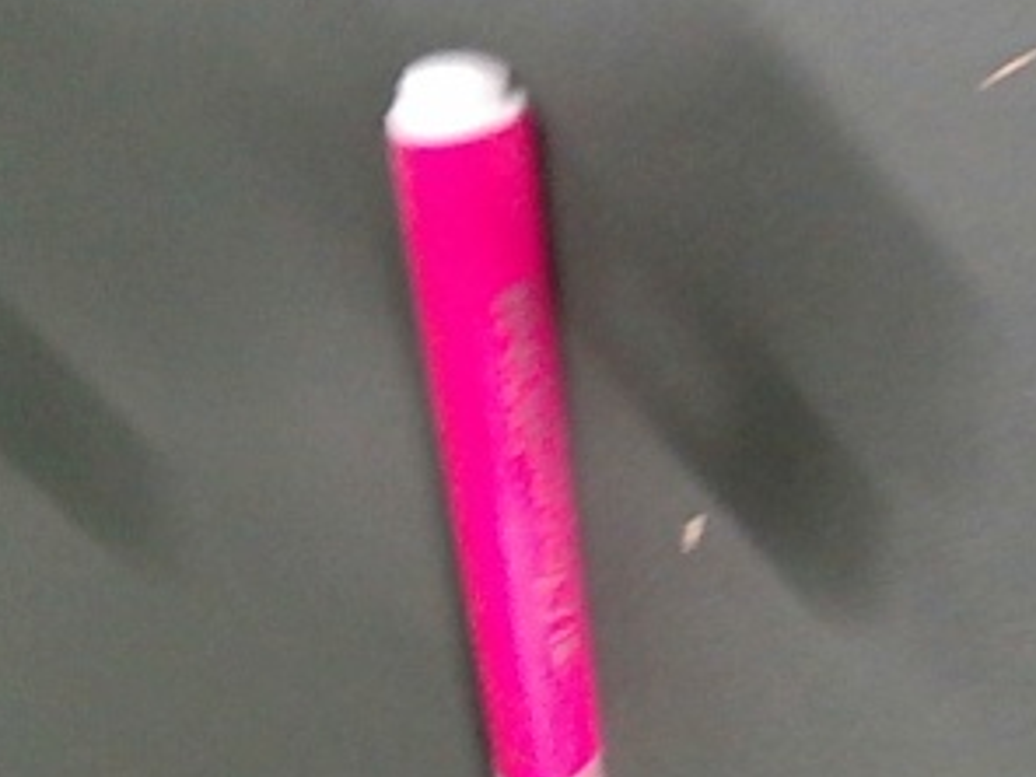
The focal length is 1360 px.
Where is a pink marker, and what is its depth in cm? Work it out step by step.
Location: (505, 530)
Edge pixels: (448, 521), (576, 502)
Span in pixels = sqrt((576 - 448)^2 + (521 - 502)^2) = 129 px
Physical span: about 1.6 cm
Distance = focal length * physical span / span in pixels = 1360 * 1.6 / 129 = 16.9 cm
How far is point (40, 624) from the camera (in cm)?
19.6
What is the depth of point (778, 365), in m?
0.166
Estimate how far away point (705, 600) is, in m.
0.182
